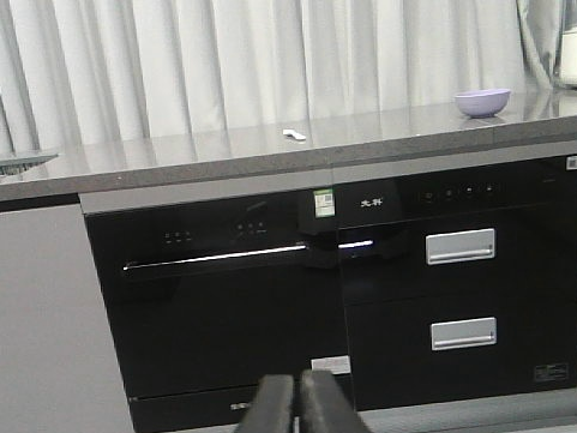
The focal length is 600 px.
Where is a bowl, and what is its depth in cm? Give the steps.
Position in the image: (478, 102)
Endpoints: (456, 103), (505, 103)
Size in pixels = 505 - 456 = 49 px
True size ≈ 11.3 cm
Depth = focal length · true size / size in pixels = 600 · 11.3 / 49 = 138.4 cm
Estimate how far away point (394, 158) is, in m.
1.363
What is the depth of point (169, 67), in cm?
189.3
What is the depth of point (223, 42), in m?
1.864
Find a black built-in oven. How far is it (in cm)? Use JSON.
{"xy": [424, 287], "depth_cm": 147.6}
